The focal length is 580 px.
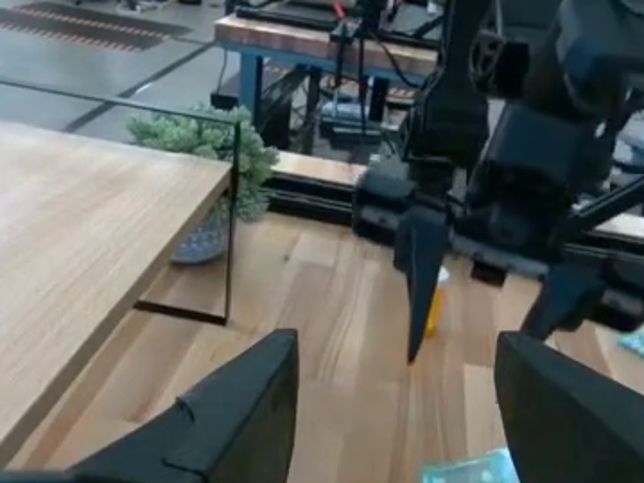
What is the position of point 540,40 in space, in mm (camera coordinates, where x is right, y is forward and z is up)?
(122, 320, 112)

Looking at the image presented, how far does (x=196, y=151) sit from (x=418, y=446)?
30.1cm

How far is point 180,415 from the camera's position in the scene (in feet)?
0.232

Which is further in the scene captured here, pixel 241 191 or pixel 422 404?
pixel 241 191

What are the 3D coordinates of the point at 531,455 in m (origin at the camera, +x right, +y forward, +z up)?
(0.033, 0.088, -0.033)

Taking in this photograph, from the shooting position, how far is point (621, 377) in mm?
490

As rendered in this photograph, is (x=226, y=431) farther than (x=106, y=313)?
No

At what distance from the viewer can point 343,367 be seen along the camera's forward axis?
1.534ft

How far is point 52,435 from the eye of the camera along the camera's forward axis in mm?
383

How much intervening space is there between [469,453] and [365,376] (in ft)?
0.330

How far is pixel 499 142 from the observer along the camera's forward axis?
317 mm

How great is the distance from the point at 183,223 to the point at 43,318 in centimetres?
10.5

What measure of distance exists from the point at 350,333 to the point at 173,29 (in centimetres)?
479.0

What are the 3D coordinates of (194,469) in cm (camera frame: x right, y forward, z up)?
(-1.3, 5.8, -2.3)

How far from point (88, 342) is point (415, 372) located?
287 millimetres

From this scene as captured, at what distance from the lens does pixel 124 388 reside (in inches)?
16.74

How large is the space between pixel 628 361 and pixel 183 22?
518.4 cm

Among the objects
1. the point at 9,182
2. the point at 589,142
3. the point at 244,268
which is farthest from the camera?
the point at 244,268

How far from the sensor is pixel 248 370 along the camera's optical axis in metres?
0.085

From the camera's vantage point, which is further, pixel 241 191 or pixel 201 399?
pixel 241 191

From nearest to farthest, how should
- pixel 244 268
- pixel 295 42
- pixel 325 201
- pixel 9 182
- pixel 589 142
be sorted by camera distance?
pixel 589 142, pixel 9 182, pixel 244 268, pixel 325 201, pixel 295 42

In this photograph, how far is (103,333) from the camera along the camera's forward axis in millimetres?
266

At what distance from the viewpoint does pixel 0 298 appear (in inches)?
10.61
